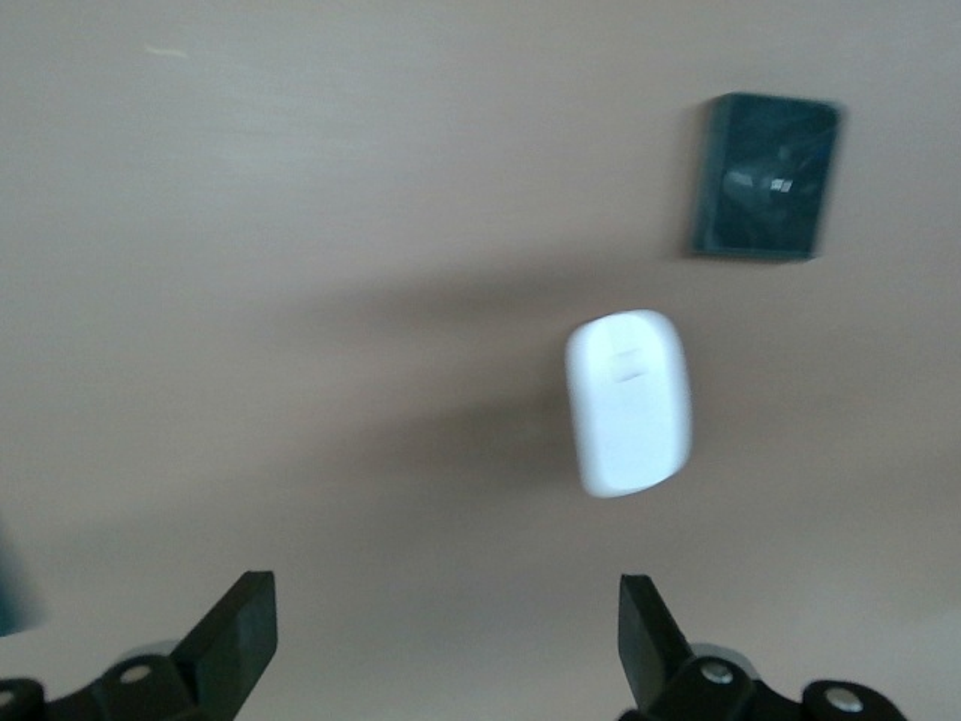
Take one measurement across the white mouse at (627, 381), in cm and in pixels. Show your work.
True size ≈ 10.7 cm
Endpoints: (619, 313), (641, 489)
Size in pixels = √((641 − 619)² + (489 − 313)²) = 177 px
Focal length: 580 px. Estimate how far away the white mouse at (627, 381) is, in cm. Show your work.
Depth = focal length × true size / size in pixels = 580 × 10.7 / 177 = 35.1 cm
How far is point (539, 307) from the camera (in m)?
0.331
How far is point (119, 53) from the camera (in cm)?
27.0
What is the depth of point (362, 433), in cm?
34.0
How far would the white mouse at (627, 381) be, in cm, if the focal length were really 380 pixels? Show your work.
Depth = focal length × true size / size in pixels = 380 × 10.7 / 177 = 23.0 cm
